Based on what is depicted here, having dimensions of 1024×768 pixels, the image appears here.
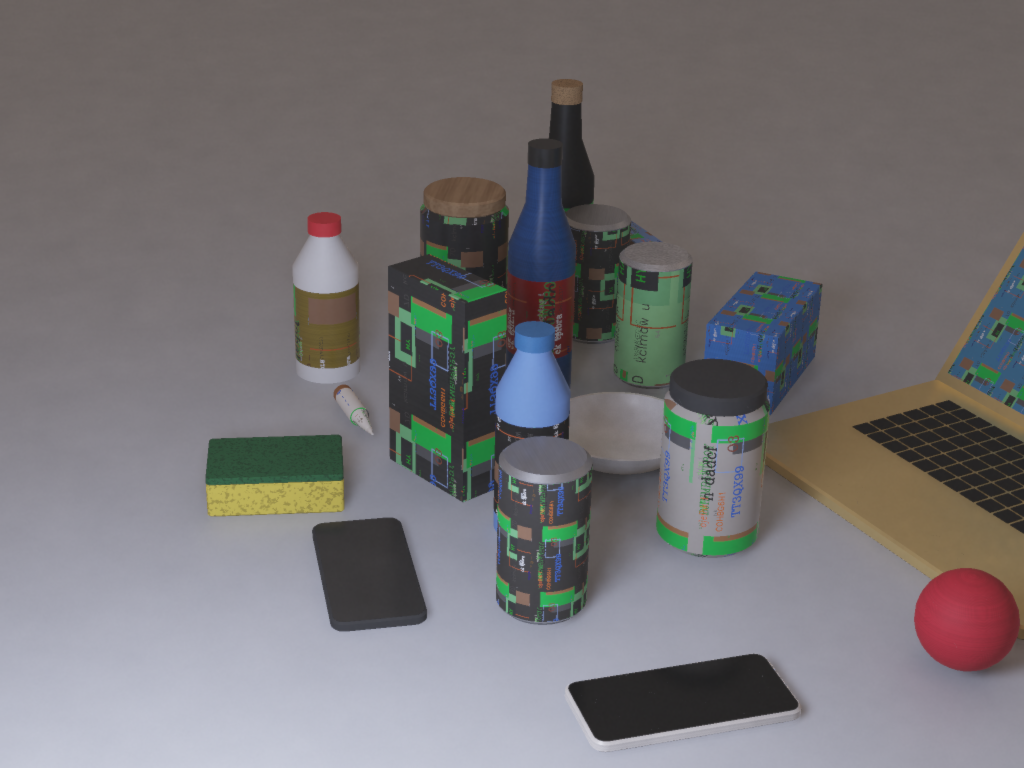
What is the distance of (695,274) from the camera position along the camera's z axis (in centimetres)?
186.5

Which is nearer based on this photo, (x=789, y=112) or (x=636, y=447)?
(x=636, y=447)

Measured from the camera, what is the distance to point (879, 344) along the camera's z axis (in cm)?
171.2

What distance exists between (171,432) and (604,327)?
1.412 ft

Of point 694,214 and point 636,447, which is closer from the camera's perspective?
point 636,447

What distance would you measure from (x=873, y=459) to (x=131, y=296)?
769mm

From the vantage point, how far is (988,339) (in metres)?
1.587

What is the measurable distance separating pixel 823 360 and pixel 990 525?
0.337 m

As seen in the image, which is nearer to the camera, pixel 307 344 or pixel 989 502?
pixel 989 502

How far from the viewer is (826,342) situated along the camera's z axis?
171.4cm

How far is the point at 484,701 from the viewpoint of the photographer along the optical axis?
1.175 m

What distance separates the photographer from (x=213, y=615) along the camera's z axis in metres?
1.261

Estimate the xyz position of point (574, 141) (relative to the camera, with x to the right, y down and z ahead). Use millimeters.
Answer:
(60, -233, 1693)

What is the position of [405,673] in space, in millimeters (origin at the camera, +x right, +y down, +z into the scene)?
(-73, 198, 1202)

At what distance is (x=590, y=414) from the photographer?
152.7cm

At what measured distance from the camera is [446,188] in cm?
168.7

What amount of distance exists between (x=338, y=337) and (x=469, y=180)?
8.95 inches
